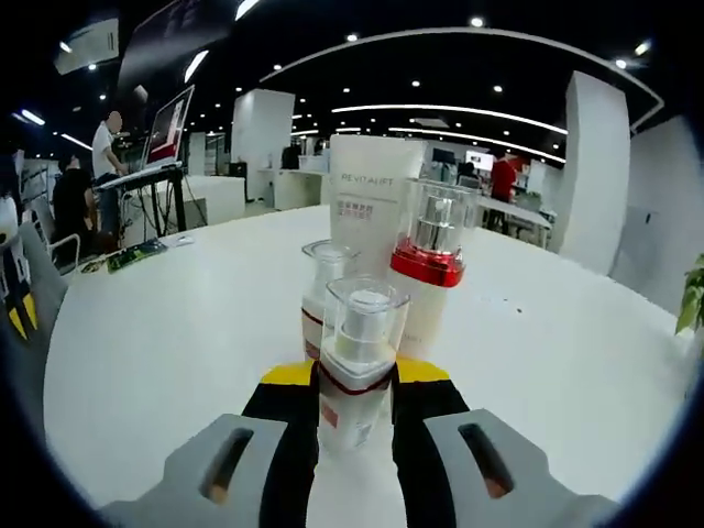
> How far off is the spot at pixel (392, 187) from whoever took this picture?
123 millimeters.
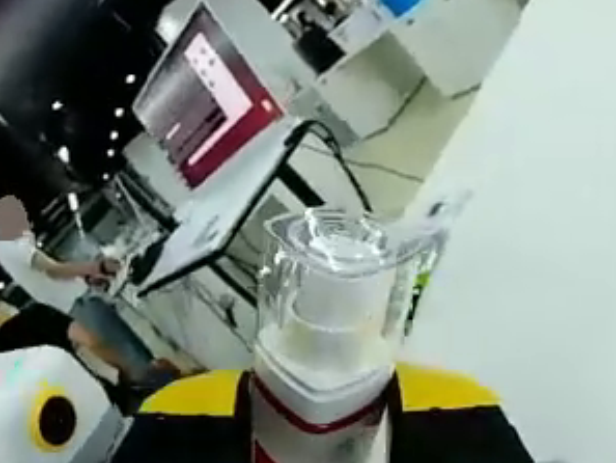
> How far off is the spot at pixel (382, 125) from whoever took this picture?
3926 millimeters.
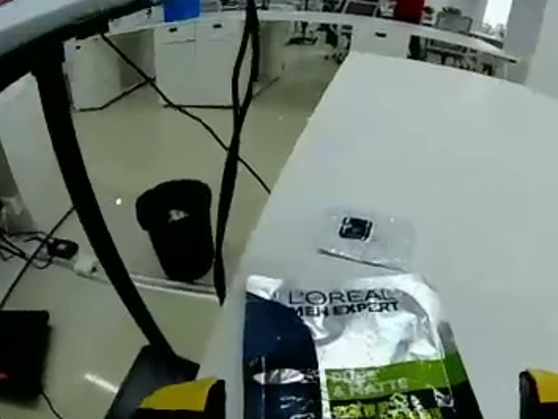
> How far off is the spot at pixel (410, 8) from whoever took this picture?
3366 millimeters.
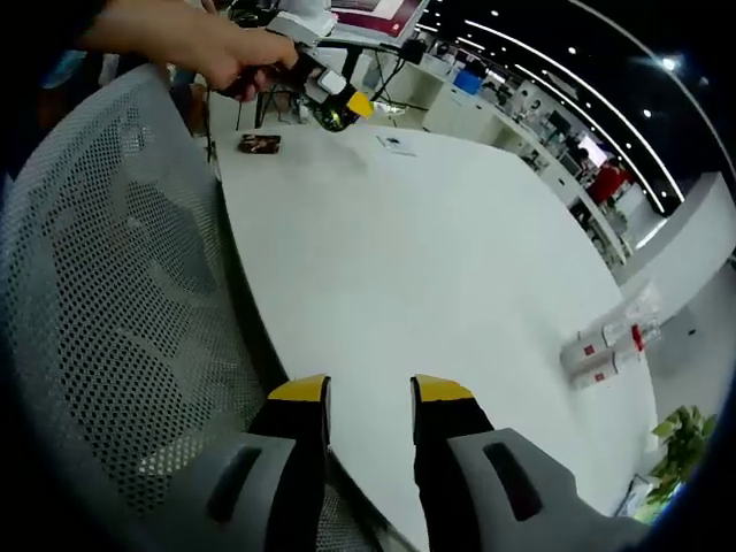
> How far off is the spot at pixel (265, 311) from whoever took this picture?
185 millimeters.
